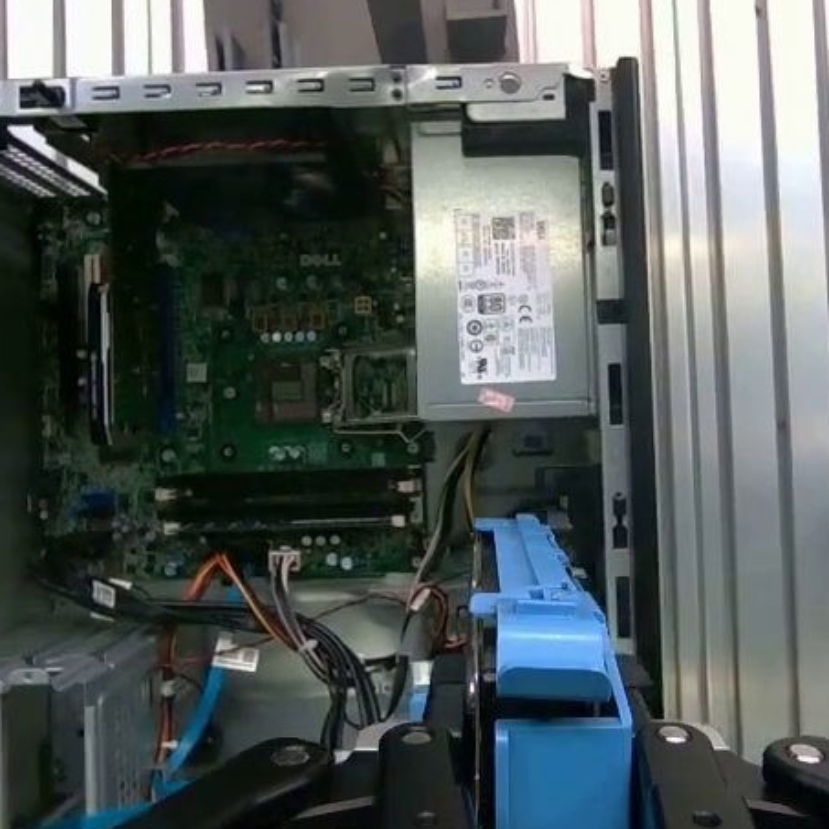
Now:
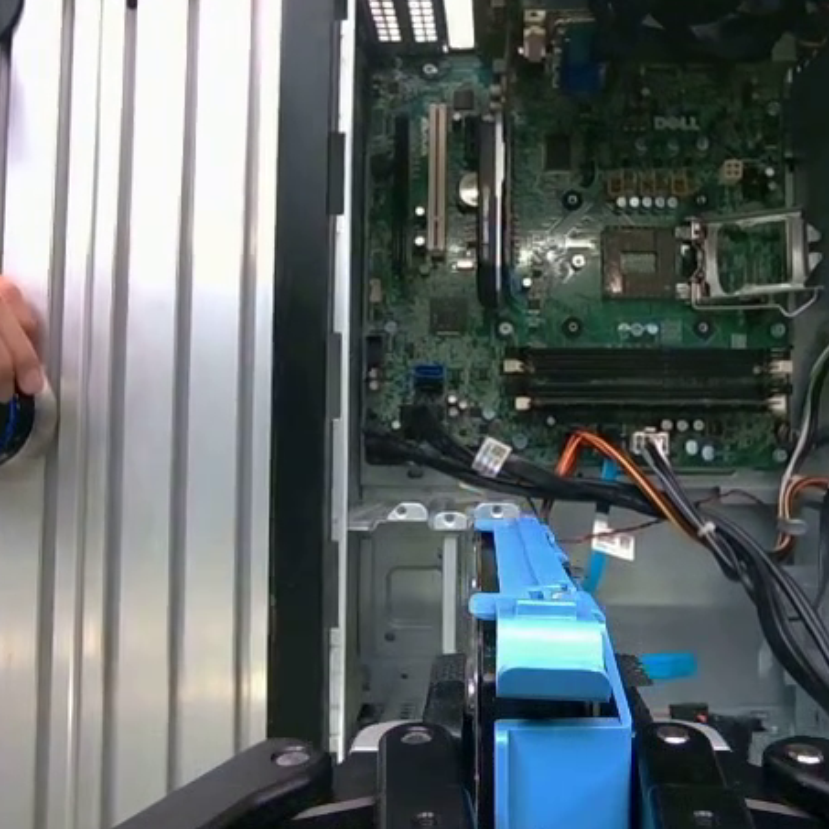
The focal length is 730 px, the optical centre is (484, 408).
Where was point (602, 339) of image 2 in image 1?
[256, 462]
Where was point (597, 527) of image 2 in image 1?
[220, 645]
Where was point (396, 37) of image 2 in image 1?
[50, 194]
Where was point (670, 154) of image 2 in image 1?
[312, 290]
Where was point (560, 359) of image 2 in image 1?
[214, 483]
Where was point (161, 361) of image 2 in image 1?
out of view
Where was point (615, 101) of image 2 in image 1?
[264, 241]
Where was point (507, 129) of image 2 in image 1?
[114, 298]
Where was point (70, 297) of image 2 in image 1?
out of view
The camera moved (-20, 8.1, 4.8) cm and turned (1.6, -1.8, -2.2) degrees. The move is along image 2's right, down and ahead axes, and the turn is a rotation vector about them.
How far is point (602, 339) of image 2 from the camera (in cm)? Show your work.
Match in image 1: (256, 462)
Lens distortion: small
With the camera's turn undone = (256, 462) rotated by (-1.6, 1.8, 2.2) degrees = (278, 474)
Shift in x = 278 − 602 = -324 px
Pixels from centre = 278 − 484 = -206 px
Depth = (focal length × move right − pixels from centre × move ahead) ÷ shift = (730 × (-20) − (-206) × 4.8) ÷ (-324) = (-14600 − (-988.8)) ÷ (-324) = -13611.2 ÷ (-324) = 42.0 cm
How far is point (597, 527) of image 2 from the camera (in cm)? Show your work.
Match in image 1: (220, 645)
Lens distortion: small
With the camera's turn undone = (220, 645) rotated by (-1.6, 1.8, 2.2) degrees = (234, 655)
Shift in x = 234 − 597 = -363 px
Pixels from centre = 234 − 484 = -250 px
Depth = (focal length × move right − pixels from centre × move ahead) ÷ shift = (730 × (-20) − (-250) × 4.8) ÷ (-363) = (-14600 − (-1200)) ÷ (-363) = -13400 ÷ (-363) = 36.9 cm
